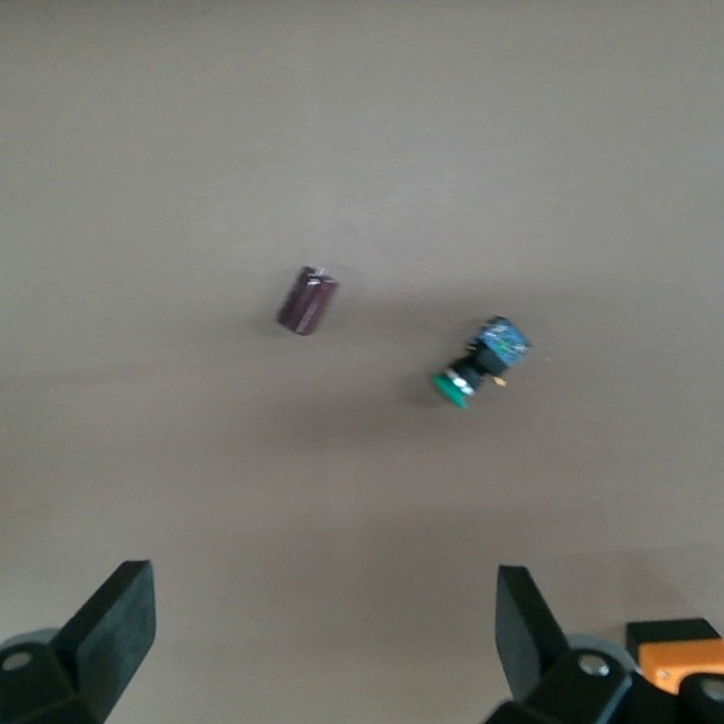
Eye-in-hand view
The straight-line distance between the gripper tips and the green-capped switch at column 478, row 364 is 0.338m.
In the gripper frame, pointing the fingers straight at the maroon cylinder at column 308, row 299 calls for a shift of 0.035m left and 0.076m up.
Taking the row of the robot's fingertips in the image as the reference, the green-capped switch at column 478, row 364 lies above it.
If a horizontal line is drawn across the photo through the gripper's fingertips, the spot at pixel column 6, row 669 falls below it.
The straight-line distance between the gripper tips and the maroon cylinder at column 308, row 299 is 0.326m.
